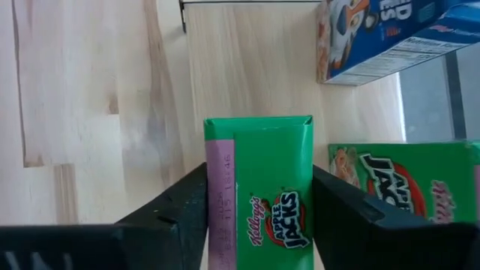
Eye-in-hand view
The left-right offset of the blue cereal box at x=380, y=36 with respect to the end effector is 73mm right.
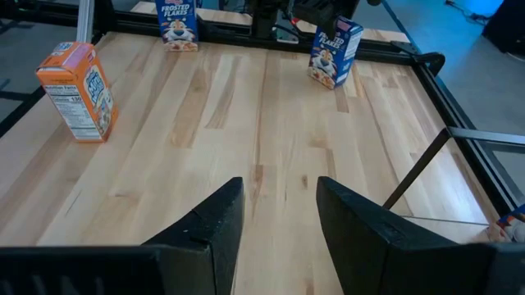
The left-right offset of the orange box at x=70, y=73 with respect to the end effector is 233mm left.
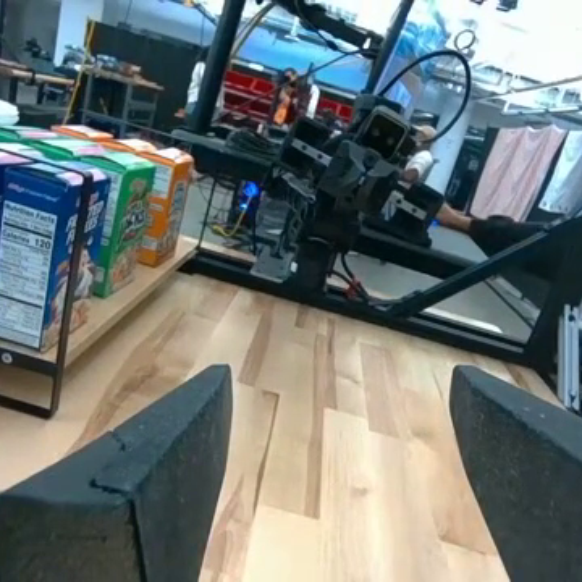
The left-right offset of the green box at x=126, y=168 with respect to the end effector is 157mm left.
